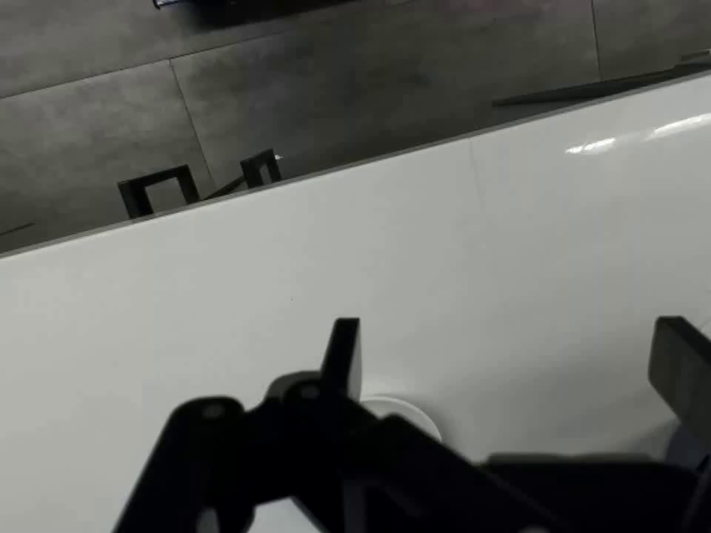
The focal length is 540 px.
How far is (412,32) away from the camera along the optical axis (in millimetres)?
1321

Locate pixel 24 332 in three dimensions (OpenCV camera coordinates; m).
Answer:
(-0.233, 0.047, 0.410)

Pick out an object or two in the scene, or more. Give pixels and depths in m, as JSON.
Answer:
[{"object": "worktop", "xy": [373, 259], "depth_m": 0.409}]

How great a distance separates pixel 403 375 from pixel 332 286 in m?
0.09

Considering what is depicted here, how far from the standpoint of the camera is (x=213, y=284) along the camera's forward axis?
0.41 metres

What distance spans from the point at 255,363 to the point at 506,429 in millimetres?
217

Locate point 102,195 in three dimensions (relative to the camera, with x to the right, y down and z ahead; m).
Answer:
(-0.604, -0.170, 1.373)

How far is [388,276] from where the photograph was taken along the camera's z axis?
413 millimetres

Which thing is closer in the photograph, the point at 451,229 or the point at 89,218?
the point at 451,229

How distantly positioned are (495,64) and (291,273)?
1147 millimetres

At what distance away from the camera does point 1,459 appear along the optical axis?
1.423 feet

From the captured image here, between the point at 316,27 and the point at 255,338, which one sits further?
the point at 316,27

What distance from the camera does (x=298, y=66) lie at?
1.33 m

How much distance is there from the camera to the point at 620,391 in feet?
1.48

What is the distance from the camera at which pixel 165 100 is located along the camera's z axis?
1327 mm

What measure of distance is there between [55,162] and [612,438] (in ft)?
4.40

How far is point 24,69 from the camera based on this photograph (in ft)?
4.25
